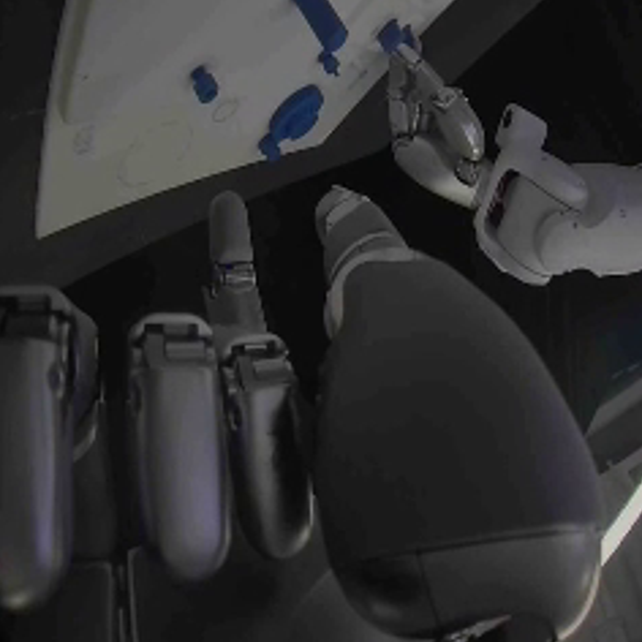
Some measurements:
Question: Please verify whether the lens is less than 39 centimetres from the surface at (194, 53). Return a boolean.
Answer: True

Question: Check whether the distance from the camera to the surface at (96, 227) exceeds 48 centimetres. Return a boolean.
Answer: False

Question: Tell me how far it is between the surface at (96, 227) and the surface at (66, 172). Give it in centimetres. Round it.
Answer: 11 centimetres.

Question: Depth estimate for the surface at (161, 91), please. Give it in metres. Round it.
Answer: 0.18 metres.

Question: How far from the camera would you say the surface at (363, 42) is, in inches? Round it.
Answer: 13 inches.

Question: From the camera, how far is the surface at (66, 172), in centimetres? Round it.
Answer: 20 centimetres.

